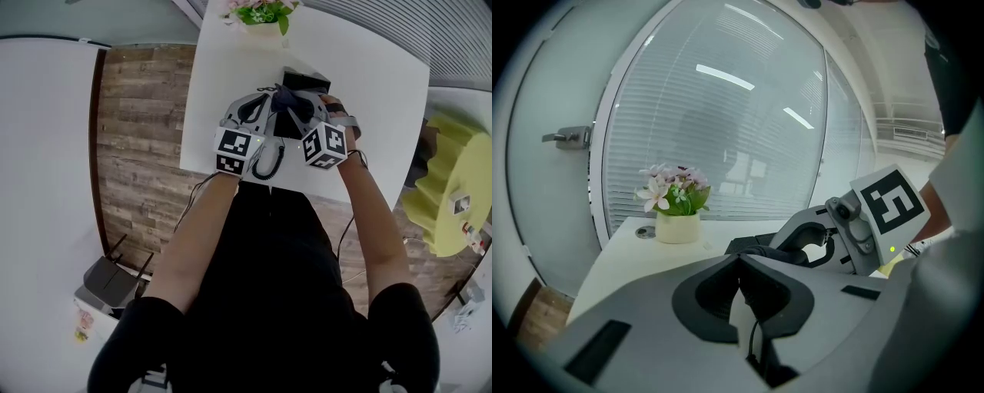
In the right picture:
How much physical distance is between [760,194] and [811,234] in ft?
1.322

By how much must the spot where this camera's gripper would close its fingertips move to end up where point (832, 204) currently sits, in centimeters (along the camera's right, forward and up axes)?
(11.5, 1.8, 4.5)

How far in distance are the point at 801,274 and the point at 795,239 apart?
100mm

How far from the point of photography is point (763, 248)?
4.84 inches

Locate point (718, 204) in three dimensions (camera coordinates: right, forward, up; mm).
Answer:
(-84, 473, -26)

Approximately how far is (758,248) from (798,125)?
0.678 m

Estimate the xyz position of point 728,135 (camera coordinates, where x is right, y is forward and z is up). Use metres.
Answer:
(-0.034, 0.413, 0.238)

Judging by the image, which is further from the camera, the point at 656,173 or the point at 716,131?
the point at 716,131

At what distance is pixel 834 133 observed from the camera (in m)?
0.675

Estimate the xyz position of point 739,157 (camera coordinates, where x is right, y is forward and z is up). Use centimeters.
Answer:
(0.7, 45.6, 16.5)

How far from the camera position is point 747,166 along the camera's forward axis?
48.3 centimetres

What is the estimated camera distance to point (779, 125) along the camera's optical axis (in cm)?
48.5

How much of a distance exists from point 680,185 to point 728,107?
1.153 feet

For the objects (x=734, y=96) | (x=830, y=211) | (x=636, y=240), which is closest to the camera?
(x=830, y=211)

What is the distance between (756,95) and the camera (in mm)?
400

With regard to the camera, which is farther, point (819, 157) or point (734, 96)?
point (819, 157)

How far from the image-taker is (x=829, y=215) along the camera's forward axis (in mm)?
133

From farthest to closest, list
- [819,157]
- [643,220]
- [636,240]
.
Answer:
[819,157]
[643,220]
[636,240]

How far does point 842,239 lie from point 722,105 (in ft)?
1.665

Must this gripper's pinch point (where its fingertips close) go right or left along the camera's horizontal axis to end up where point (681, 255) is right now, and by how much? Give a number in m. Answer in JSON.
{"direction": "left", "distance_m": 0.139}

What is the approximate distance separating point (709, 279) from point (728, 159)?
42.8 cm

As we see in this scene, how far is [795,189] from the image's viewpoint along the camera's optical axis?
642 millimetres

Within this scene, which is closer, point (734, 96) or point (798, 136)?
point (734, 96)

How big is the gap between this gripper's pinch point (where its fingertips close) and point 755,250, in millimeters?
15

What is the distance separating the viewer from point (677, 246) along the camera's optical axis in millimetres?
264

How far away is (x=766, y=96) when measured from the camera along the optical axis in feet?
1.370

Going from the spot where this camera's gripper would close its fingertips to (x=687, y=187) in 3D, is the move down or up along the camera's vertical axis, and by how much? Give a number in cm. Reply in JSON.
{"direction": "up", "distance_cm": 7.9}
